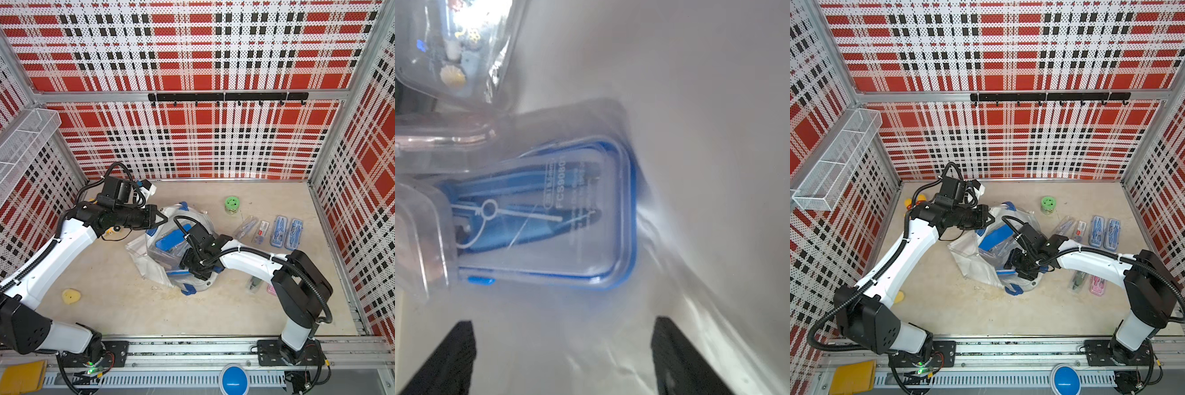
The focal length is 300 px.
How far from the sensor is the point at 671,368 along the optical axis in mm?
94

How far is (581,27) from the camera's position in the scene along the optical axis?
0.115 meters

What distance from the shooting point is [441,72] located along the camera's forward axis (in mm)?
131

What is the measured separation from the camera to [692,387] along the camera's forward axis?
0.081 meters

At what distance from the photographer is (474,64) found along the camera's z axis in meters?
0.132

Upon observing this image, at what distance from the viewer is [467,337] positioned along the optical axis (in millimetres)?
90

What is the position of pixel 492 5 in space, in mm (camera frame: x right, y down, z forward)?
(-43, -77, 118)

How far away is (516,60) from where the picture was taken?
132 millimetres

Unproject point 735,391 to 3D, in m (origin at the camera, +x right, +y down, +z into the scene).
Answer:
(0.053, 0.068, 0.128)

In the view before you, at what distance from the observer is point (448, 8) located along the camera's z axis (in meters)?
0.118

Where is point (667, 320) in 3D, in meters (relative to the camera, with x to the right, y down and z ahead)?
(0.023, 0.036, 0.103)

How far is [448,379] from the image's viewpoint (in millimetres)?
77
